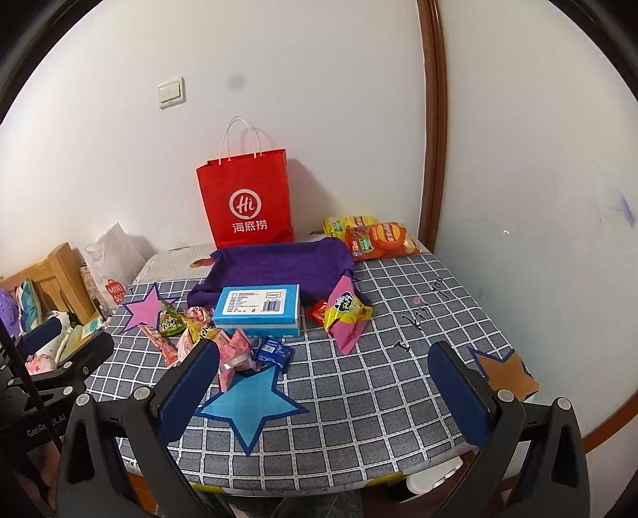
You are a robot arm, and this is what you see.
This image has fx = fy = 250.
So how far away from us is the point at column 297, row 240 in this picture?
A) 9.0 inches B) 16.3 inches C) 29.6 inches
C
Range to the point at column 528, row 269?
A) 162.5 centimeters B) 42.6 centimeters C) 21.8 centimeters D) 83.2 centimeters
B
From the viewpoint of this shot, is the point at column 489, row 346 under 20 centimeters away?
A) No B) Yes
A
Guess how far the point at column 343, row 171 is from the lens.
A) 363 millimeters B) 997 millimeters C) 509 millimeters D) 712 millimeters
D
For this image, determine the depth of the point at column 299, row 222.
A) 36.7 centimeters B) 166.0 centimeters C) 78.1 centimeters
C
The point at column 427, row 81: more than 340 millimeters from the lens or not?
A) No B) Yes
B
